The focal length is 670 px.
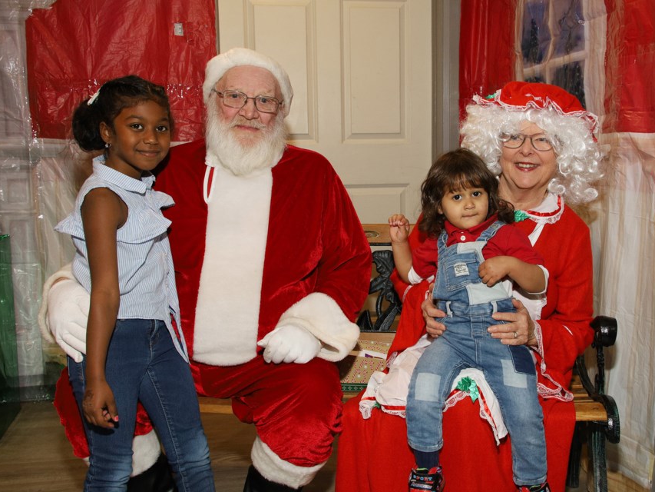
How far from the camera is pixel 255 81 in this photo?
2.39m

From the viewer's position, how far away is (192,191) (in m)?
2.37

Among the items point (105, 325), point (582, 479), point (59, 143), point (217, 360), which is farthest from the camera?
point (59, 143)

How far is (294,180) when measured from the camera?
7.87 feet

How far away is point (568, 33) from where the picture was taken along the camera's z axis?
9.11 ft

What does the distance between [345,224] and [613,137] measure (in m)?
1.03

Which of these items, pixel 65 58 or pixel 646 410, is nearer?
pixel 646 410

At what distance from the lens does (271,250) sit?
7.61ft

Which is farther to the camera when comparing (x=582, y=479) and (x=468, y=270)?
(x=582, y=479)

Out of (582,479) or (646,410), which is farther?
(582,479)

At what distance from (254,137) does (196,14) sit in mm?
1886

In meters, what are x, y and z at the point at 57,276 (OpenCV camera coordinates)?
(-0.89, 0.10, 2.21)

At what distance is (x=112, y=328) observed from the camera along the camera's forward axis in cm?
175

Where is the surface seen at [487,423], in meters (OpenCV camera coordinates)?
(0.46, 0.51, 1.94)

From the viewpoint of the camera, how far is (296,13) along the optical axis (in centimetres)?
410

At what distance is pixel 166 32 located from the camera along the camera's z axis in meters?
3.87

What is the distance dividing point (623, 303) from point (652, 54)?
867 millimetres

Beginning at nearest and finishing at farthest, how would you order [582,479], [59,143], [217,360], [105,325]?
[105,325] → [217,360] → [582,479] → [59,143]

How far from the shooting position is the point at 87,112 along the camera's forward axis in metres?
2.01

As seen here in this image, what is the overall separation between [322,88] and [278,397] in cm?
256

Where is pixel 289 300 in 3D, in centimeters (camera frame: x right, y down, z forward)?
(-13, 19, 232)

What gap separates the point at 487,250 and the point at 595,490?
0.83 metres

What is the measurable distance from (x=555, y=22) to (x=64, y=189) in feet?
9.00
